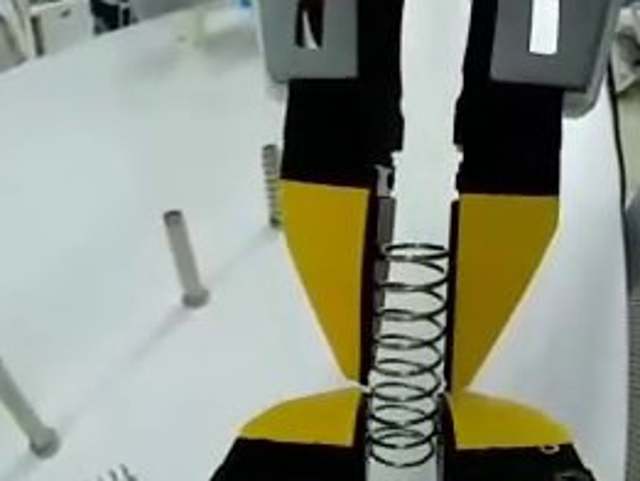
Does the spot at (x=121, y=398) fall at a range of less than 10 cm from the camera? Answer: no
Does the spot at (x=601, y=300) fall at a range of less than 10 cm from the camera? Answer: no
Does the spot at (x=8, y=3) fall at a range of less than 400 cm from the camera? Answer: yes
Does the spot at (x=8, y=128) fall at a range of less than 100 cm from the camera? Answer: yes
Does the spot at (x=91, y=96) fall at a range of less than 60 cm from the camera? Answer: no
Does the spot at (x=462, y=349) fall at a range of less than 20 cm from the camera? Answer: yes
